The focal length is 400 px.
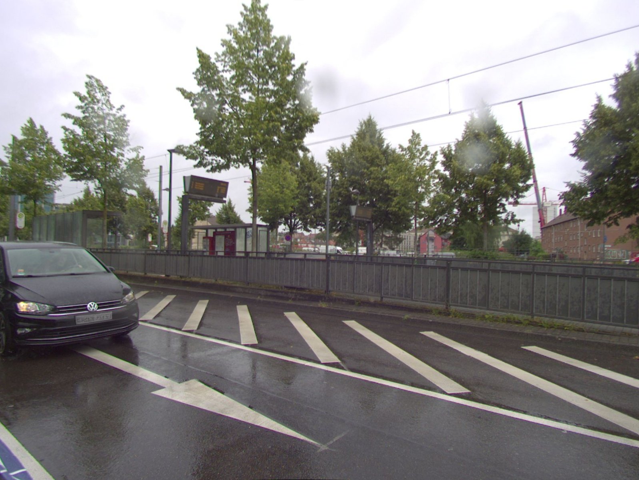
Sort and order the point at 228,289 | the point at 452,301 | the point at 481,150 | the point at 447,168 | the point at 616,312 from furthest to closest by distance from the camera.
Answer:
the point at 447,168
the point at 481,150
the point at 228,289
the point at 452,301
the point at 616,312

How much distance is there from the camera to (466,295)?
748 centimetres

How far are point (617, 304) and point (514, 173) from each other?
920 inches

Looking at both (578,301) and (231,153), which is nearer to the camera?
(578,301)

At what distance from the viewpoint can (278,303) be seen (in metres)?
9.40

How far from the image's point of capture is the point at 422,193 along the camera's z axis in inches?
790

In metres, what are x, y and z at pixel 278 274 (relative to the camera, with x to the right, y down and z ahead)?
(-1.08, 0.88, 10.40)

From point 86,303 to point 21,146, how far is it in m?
23.4

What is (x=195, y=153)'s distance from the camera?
12072 mm

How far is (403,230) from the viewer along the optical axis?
116ft

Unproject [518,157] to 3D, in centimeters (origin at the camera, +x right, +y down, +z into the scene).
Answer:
(1393, -561, 2867)

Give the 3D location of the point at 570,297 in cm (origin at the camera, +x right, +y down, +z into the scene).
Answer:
(398, 89, 653)

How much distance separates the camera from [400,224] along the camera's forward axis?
35.3 metres

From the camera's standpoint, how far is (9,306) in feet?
18.3

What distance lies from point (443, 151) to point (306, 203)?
14.2 metres

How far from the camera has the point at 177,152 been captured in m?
14.2

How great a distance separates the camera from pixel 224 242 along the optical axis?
3071 cm

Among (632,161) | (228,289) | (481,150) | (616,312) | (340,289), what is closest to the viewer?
(616,312)

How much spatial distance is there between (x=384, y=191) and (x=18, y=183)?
2492cm

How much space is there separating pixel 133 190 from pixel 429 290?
603 inches

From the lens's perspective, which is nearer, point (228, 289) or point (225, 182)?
point (228, 289)

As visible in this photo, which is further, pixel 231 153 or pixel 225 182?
pixel 225 182

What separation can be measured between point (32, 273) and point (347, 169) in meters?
28.8
